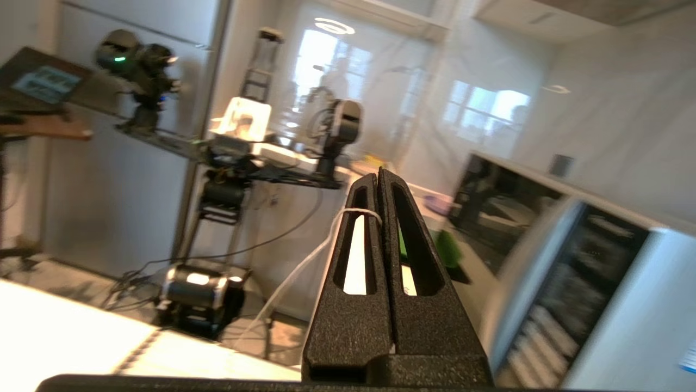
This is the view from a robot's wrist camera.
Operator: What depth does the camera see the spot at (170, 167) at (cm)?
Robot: The spot at (170, 167) sits about 142.6 cm away.
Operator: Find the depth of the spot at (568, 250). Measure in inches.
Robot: About 14.1 in.
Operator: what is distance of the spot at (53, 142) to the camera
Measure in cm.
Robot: The spot at (53, 142) sits about 142.9 cm away.
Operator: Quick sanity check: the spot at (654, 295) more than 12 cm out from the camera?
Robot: yes
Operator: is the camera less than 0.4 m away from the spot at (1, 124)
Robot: no
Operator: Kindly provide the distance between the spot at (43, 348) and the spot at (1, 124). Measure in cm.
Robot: My estimate is 95.0 cm.
